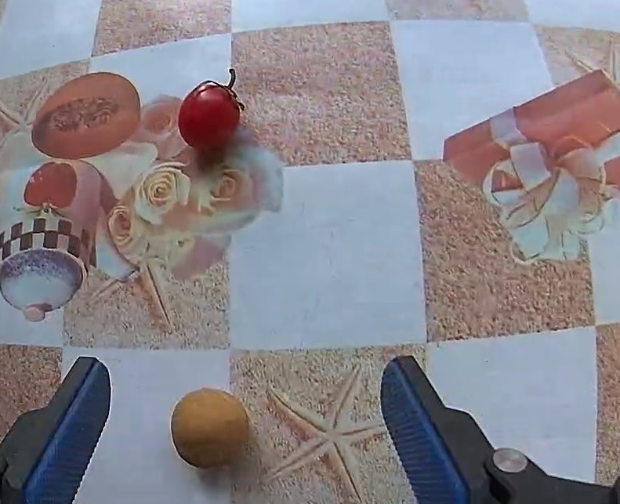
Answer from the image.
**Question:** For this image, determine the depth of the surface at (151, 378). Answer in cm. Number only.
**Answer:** 15.8

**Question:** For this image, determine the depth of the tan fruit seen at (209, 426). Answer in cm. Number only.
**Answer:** 13.4

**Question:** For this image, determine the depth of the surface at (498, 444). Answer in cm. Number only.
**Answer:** 14.7

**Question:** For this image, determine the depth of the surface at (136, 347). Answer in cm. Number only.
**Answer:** 16.1

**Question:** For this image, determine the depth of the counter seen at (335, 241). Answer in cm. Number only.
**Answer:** 16.5

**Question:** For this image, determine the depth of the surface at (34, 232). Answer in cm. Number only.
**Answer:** 17.2

